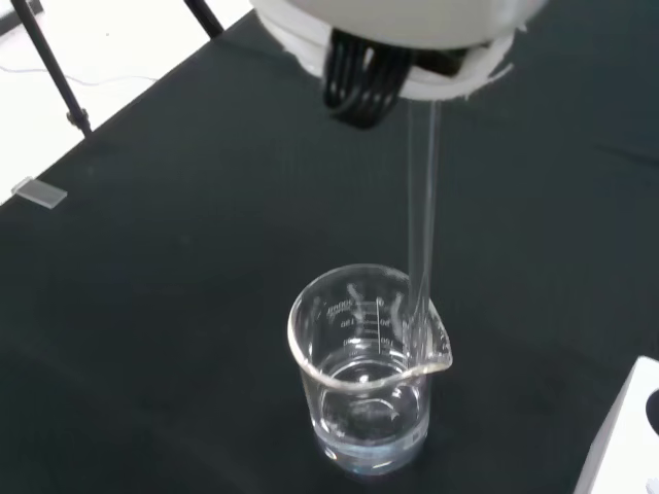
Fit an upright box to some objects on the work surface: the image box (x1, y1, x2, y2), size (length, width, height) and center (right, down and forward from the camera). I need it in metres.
glass beaker: [288, 264, 452, 475], [0.066, 0.065, 0.096], [0.019, 0.066, 0.317] m

